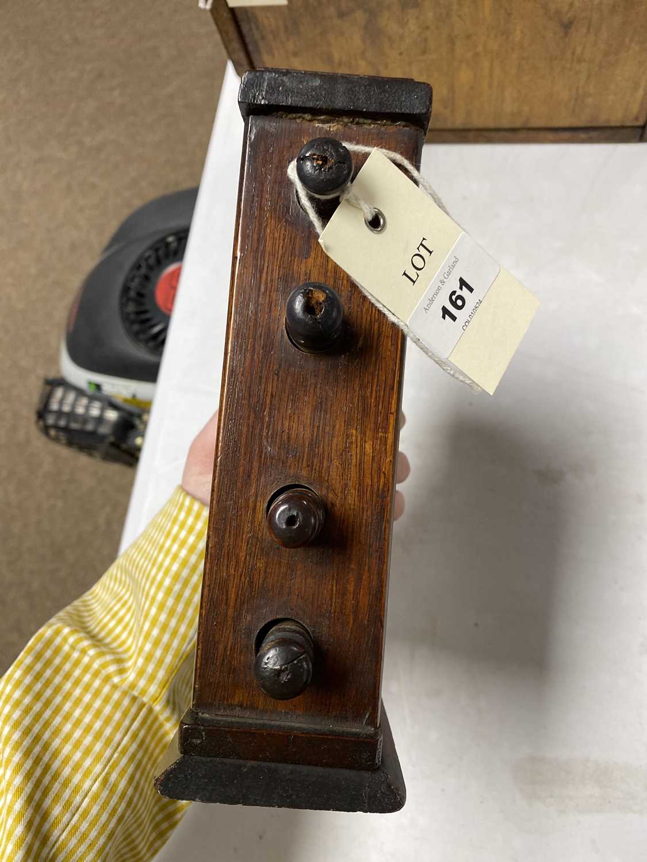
Q: For my lab report, what is the width of the paper lot tag at (429, 274), in inches?
A: 1.8 inches
Q: Quick one: the black wooden plinth base at (288, 784) or the black wooden top moulding at (335, 95), which is bigger?
A: the black wooden plinth base
Q: How wide should I open the fingers to get around the white string loop at (368, 215), in inches?
A: 2.0 inches
Q: How long do you think the paper lot tag at (429, 274) is, in inches?
A: 3.8 inches
